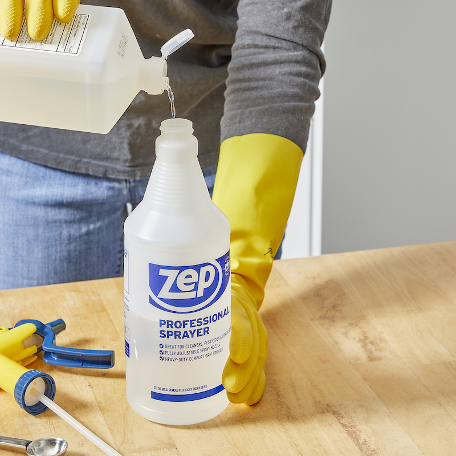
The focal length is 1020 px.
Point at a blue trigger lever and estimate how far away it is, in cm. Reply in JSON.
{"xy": [66, 351], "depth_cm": 81.8}
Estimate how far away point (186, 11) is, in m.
0.98
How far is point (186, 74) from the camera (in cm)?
101.5
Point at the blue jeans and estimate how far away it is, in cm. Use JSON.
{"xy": [43, 221], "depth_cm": 106.9}
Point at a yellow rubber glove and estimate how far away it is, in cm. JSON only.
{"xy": [252, 244], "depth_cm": 86.7}
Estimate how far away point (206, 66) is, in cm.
104.1
